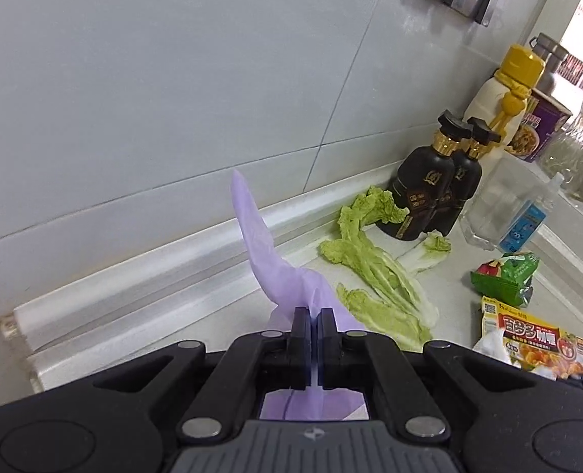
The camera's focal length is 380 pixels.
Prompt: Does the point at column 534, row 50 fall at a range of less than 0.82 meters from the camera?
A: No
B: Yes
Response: B: Yes

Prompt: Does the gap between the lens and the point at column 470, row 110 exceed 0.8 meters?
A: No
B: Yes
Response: A: No

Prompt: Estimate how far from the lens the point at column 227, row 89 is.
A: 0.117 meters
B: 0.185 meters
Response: B: 0.185 meters

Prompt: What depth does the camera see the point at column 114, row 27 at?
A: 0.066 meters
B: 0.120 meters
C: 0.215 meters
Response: B: 0.120 meters

